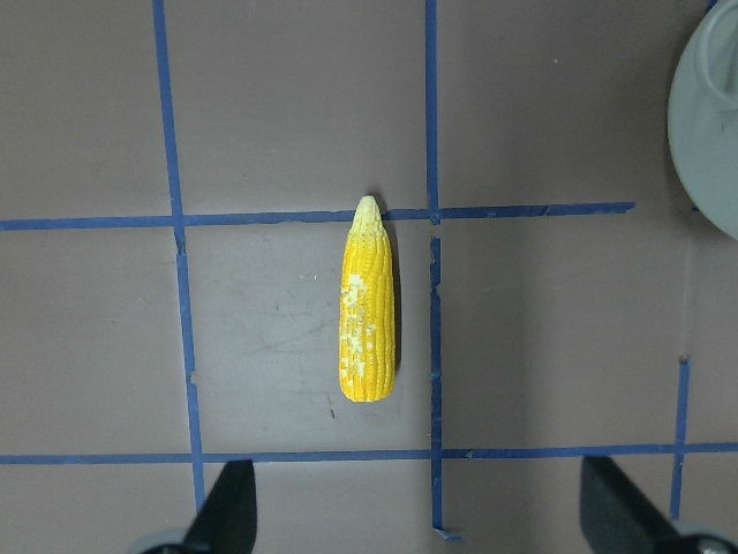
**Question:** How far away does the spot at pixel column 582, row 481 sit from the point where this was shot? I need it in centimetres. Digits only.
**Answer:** 14.3

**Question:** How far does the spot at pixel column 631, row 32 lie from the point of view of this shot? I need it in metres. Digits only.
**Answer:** 0.460

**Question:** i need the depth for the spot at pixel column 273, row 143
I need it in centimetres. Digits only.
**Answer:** 48.5

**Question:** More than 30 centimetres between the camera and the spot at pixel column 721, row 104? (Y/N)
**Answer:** Y

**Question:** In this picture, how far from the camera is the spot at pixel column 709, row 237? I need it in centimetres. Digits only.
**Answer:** 49.7

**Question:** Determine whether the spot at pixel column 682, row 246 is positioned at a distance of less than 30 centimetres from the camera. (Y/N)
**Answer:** N

